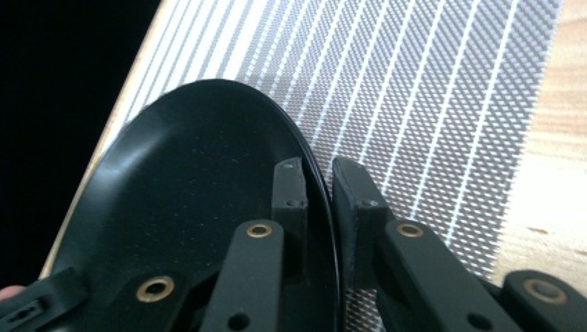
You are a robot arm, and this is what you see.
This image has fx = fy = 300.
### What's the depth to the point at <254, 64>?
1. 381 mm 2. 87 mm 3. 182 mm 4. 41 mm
3

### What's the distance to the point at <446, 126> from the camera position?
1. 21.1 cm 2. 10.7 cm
2

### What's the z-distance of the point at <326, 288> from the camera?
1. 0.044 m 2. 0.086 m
2

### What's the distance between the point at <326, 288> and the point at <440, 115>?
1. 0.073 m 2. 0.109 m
1

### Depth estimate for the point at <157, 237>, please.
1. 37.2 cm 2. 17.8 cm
2

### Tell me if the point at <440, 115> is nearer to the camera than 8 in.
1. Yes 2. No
1

